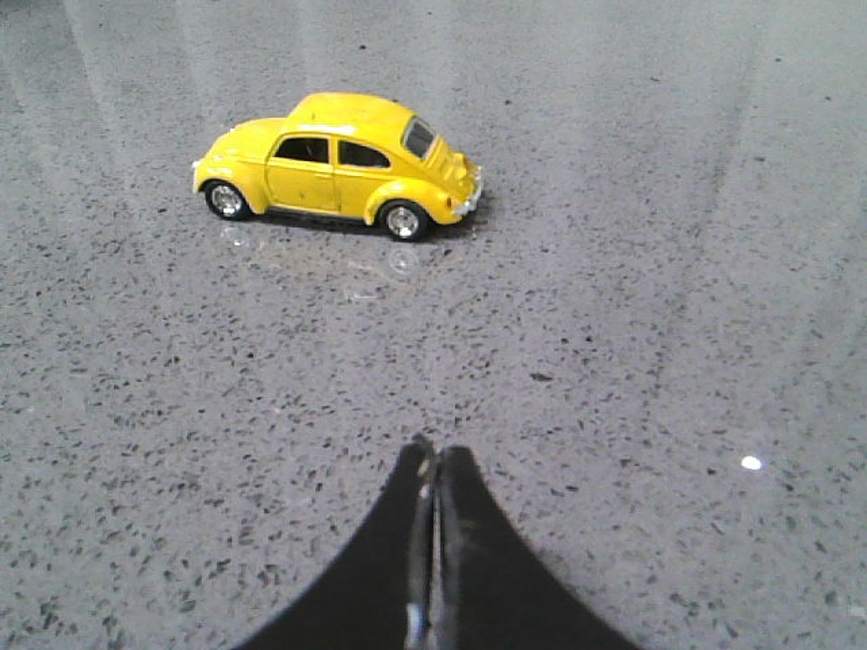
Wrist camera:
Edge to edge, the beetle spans 0.047 m.
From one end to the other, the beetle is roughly 0.105 m.
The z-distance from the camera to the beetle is 0.236 m.
